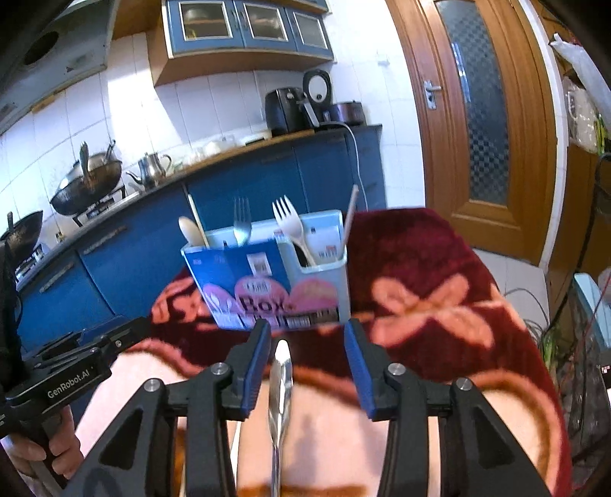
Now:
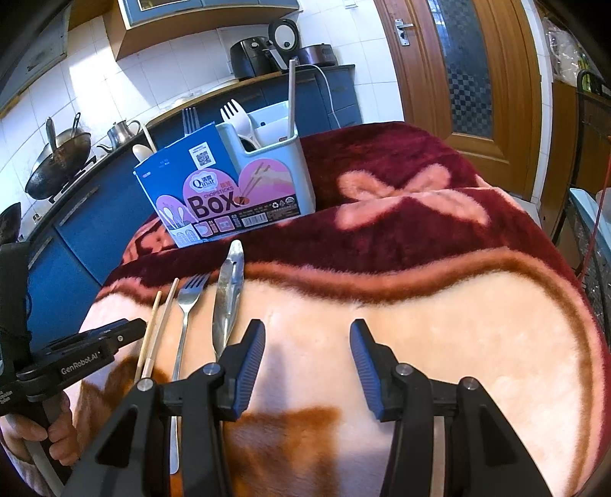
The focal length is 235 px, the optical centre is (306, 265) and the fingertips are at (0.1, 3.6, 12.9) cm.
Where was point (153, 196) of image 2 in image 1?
[201, 280]
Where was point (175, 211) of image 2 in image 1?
[223, 301]
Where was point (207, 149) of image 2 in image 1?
[265, 260]
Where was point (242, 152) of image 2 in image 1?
[298, 269]
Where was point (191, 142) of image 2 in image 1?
[249, 250]
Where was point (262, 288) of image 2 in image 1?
[309, 393]
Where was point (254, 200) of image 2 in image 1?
[301, 308]
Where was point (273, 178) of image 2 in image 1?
[321, 293]
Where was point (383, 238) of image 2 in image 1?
[408, 360]
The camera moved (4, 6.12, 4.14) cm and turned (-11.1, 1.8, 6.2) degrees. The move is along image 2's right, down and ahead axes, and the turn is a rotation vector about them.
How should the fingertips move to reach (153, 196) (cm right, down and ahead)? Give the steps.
Match in image 1: (201, 280)
Lens distortion: too large to triangulate
Depth by eye: about 21.7 cm
Right of the camera: about -17.3 cm
Down from the camera: about -7.9 cm
From the fingertips = (right, down, depth) - fingertips = (-17.3, -7.9, 21.7) - (0.1, 3.6, 12.9) = (-17.4, -11.5, 8.8) cm
Between the fingers? no
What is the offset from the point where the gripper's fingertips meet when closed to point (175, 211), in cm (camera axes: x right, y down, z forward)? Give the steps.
Match in image 1: (223, 301)
Lens distortion: too large to triangulate
Depth by eye: about 22.7 cm
Right of the camera: about -14.6 cm
Down from the camera: about -6.0 cm
From the fingertips = (right, down, depth) - fingertips = (-14.6, -6.0, 22.7) - (0.1, 3.6, 12.9) = (-14.7, -9.6, 9.8) cm
Between the fingers? no
